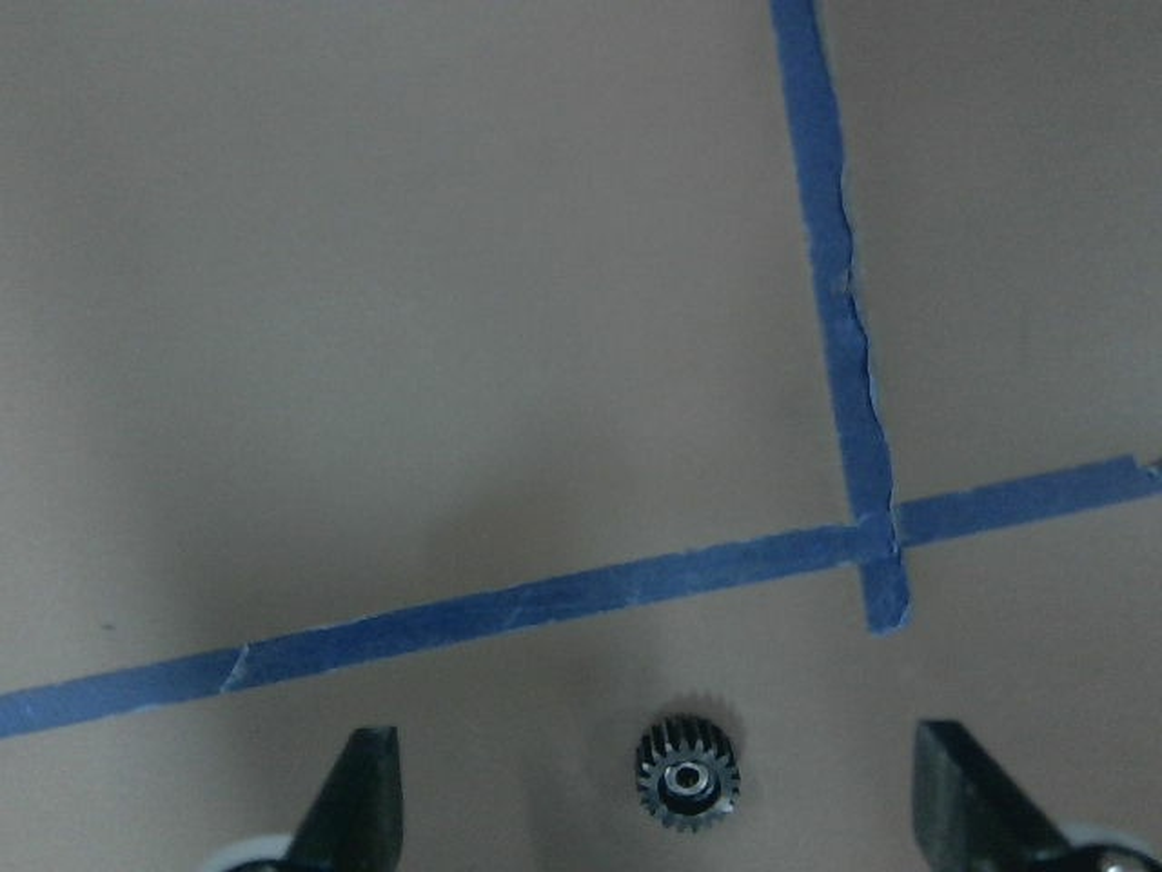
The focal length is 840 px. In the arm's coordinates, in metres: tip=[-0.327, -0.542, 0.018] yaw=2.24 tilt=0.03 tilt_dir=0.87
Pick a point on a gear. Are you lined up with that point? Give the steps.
Gear: pixel (687, 767)
Spot straight below the gripper: (643, 686)
Offset right in the image ~ 0.009 m
Offset up in the image ~ -0.016 m
Image right, in the arm's axes = (cos(yaw), sin(yaw)) = (cos(2.24), sin(2.24)) = (-0.620, 0.784)
Image up, in the arm's axes = (-sin(yaw), cos(yaw)) = (-0.784, -0.620)
Move = offset right * image right + offset up * image up = 0.009 * (-0.620, 0.784) + (-0.016) * (-0.784, -0.620) = (0.007, 0.017) m
Target = tip + move = (-0.327, -0.542) + (0.007, 0.017) = (-0.320, -0.525) m
Distance to move = sqrt(0.007**2 + 0.017**2) = 0.018 m
Lined up (within 0.02 m)? 0.018 < 0.02, so yes
